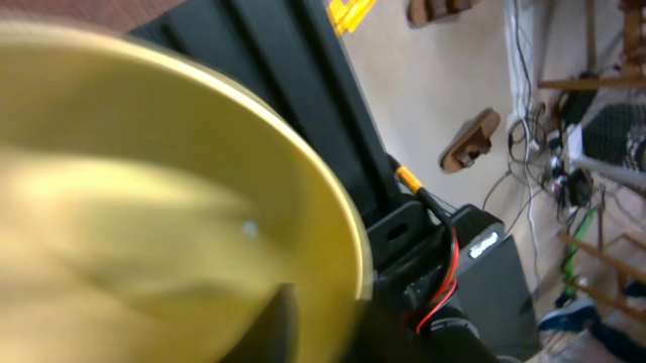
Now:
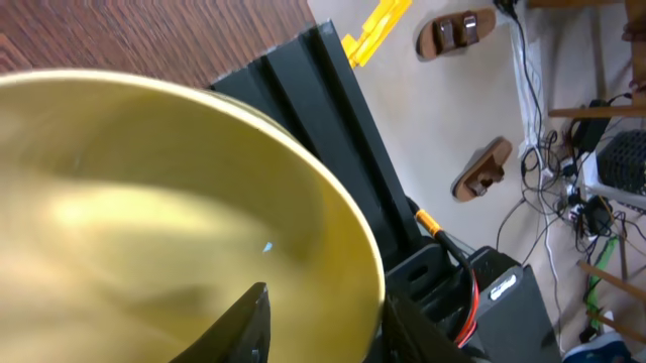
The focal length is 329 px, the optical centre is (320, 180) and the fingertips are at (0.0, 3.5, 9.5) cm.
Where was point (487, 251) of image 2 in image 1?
[469, 209]
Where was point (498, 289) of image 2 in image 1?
[478, 247]
